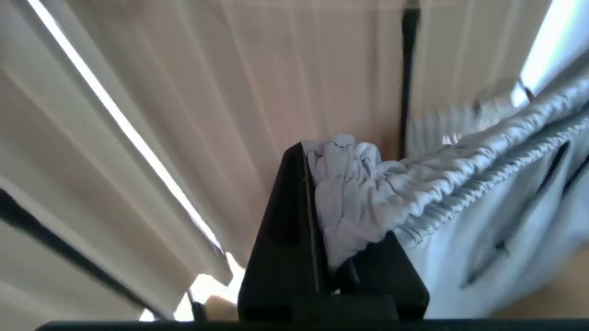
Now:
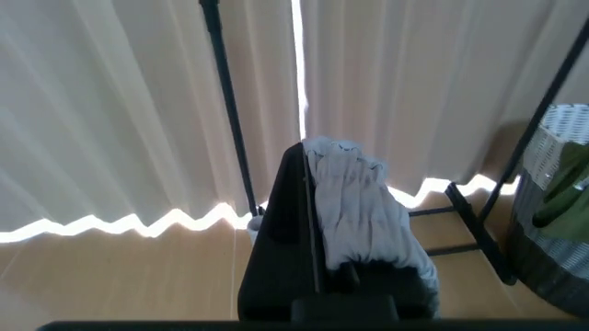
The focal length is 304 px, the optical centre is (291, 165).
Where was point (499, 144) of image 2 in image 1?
[388, 155]
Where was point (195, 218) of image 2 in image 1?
out of view
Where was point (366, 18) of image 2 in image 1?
[211, 113]
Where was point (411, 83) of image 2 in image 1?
[285, 143]
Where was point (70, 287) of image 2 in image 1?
out of view
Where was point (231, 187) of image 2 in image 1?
[150, 300]
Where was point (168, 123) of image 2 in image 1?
[40, 285]
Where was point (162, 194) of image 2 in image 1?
out of view
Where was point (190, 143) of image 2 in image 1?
[80, 287]
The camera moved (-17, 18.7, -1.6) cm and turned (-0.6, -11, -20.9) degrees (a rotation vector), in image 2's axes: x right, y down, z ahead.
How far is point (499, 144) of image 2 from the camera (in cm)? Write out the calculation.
In image 1: (388, 155)
Lens distortion: small
With the camera's turn undone = (388, 155) rotated by (0.6, 11, 20.9) degrees = (453, 200)
Disparity in y = 200 - 144 = 56 px
Pixels from centre = 200 - 165 = 35 px
Depth = (focal length · move down - pixels from centre · move ahead) / disparity = (304 · 18.7 - 35 · (-1.6)) / 56 = (5684.8 - (-56)) / 56 = 5740.8 / 56 = 102.5 cm
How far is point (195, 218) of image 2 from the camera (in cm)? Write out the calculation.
In image 1: out of view, so can't triangulate
Estimated depth ≈ 113.5 cm
